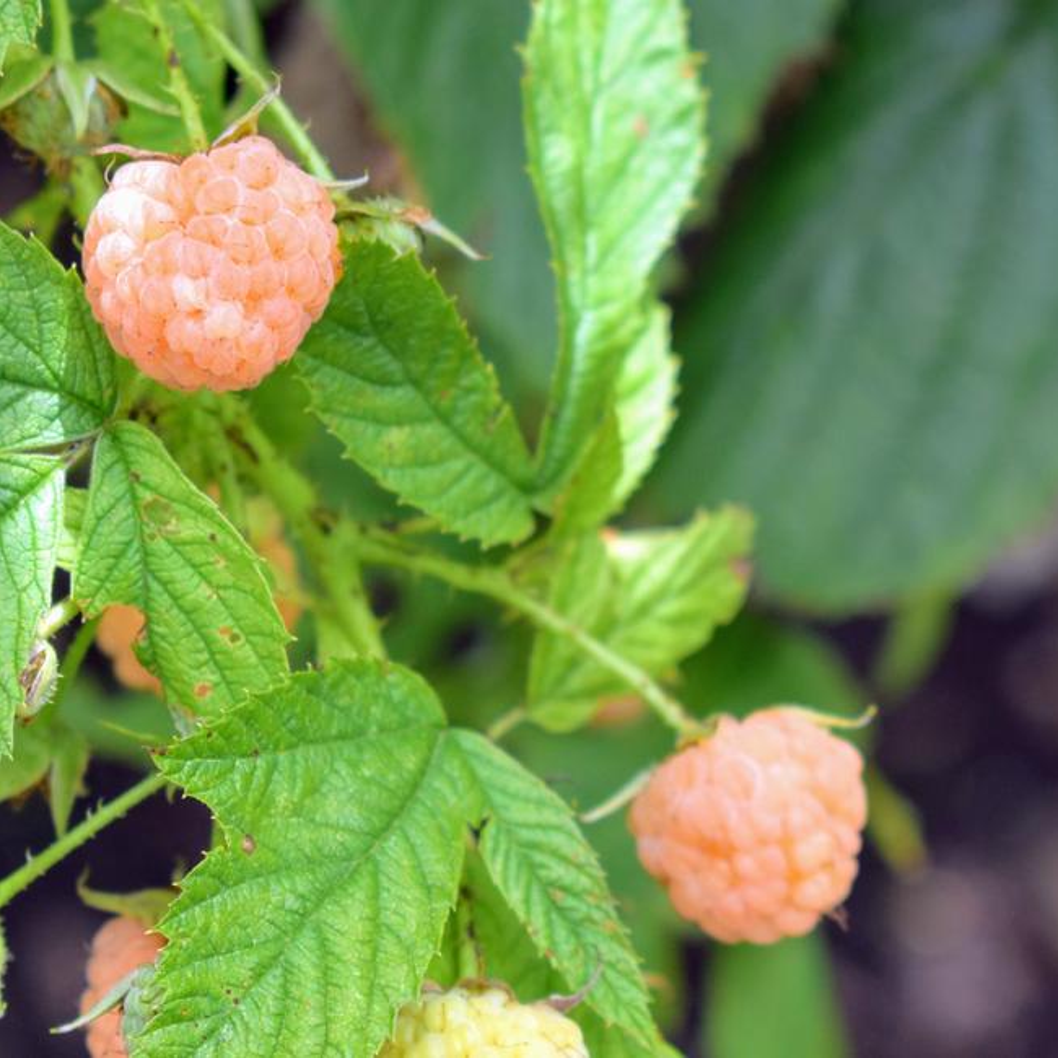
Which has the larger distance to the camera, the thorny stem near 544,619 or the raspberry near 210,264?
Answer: The thorny stem sits farther back.
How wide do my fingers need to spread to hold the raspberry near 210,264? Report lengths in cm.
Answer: Close to 1.8 centimetres.
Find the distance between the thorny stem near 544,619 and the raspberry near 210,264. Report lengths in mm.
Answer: About 53 millimetres apart.
